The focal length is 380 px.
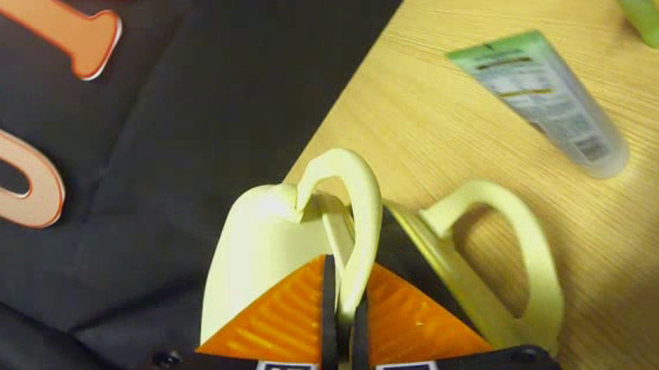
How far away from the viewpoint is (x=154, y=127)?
1.924 ft

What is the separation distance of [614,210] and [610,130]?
0.069 metres

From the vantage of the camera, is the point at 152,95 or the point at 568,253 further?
the point at 152,95

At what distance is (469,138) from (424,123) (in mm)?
85

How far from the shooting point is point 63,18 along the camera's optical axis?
1.390ft

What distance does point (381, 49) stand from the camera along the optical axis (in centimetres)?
58.7

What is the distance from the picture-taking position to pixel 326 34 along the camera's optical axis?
57.5 cm

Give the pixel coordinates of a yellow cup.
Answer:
[273, 241]

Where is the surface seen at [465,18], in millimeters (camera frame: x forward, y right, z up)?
(418, 183, 243)

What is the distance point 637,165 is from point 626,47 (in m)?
0.117

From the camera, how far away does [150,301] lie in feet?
2.704

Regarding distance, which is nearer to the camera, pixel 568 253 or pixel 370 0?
pixel 568 253

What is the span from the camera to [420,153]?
415 millimetres

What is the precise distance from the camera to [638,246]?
0.179m

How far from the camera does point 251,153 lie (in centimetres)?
67.0

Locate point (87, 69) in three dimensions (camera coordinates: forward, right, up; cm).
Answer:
(48.9, -40.4, 18.7)

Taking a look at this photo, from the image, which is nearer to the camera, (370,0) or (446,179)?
(446,179)

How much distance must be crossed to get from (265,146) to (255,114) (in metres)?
0.074
